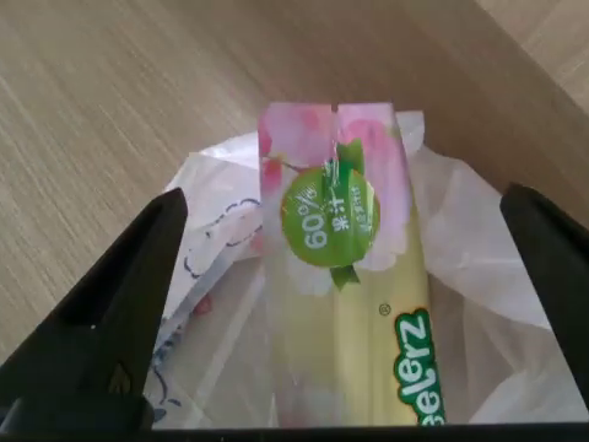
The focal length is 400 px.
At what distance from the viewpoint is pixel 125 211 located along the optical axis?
0.913 ft

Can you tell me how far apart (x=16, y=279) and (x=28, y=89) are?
0.448ft

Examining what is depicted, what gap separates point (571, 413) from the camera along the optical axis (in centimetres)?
26.6

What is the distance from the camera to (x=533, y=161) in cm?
29.7

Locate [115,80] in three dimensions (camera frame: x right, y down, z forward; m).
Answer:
(-0.129, -0.102, 0.295)

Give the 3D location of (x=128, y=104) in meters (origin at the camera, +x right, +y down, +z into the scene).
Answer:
(-0.119, -0.083, 0.292)

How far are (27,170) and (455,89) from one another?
316 mm

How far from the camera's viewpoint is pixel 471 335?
0.282 m

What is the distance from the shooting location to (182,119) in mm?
289

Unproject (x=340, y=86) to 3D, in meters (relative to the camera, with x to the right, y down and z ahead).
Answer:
(0.034, -0.100, 0.296)

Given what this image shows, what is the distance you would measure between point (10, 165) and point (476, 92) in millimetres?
343

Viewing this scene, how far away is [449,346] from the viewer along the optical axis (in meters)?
0.281

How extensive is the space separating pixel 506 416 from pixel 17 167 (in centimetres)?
37.7

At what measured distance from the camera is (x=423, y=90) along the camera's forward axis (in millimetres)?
302

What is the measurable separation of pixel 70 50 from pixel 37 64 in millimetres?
26

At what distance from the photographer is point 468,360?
27.7cm

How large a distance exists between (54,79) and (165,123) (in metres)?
0.089

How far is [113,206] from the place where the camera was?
28.0 cm
